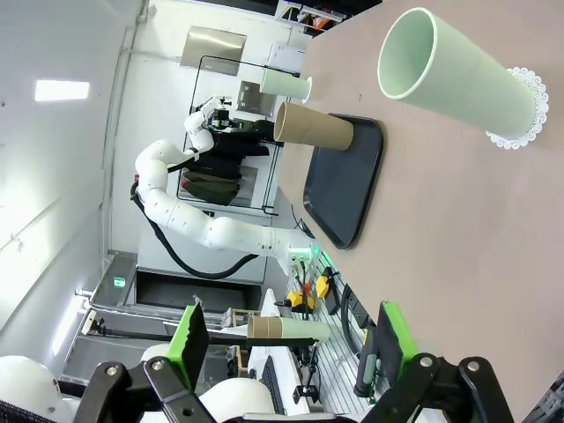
Please work out how wide the brown cup at [298, 125] is.

72 mm

Depth to the brown cup at [298, 125], please.

618 mm, roughly.

Please, the length of the brown cup at [298, 125]?

Roughly 168 mm.

